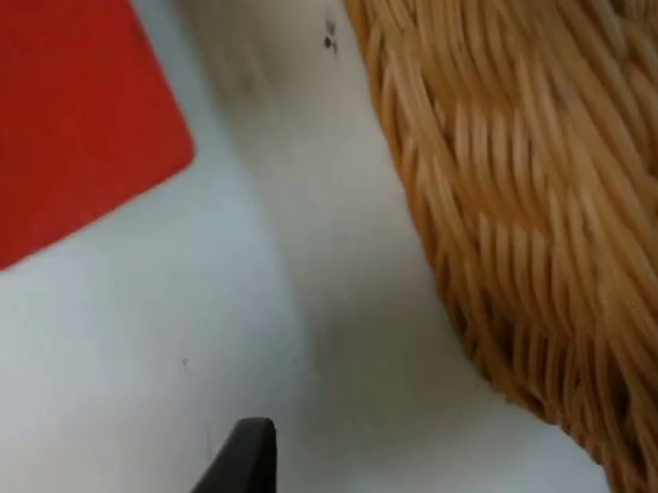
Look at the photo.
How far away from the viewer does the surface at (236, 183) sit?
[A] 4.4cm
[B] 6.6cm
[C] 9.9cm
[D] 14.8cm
D
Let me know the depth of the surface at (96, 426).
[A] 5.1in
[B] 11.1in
A
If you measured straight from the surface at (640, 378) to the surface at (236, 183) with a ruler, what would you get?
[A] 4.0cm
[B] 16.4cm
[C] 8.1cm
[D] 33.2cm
C
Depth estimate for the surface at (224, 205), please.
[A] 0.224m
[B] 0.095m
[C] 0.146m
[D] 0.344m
C
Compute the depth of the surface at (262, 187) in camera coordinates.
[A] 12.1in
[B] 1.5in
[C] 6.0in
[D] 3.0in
C
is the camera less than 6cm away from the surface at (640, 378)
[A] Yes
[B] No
B
